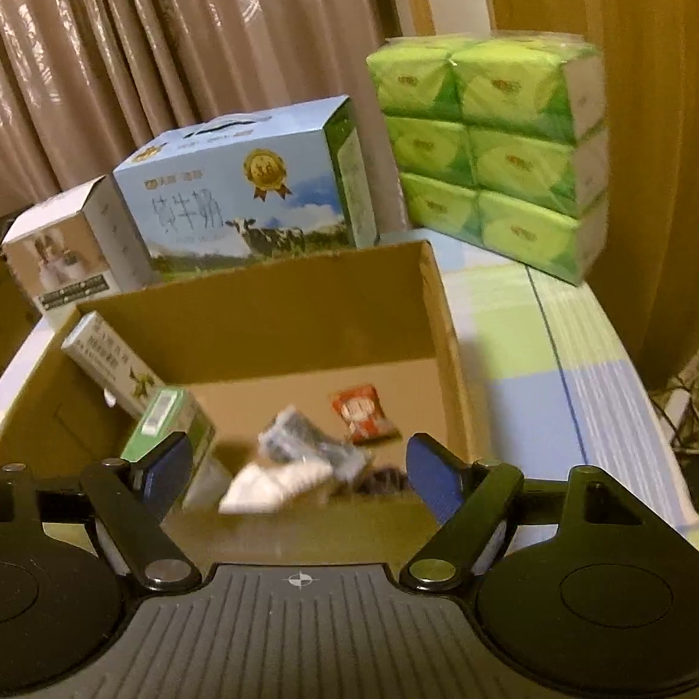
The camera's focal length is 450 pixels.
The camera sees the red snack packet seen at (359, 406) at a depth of 14.7 inches.
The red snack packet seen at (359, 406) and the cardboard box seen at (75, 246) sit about 15.2 inches from each other.
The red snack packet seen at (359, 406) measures 1.3 inches across.
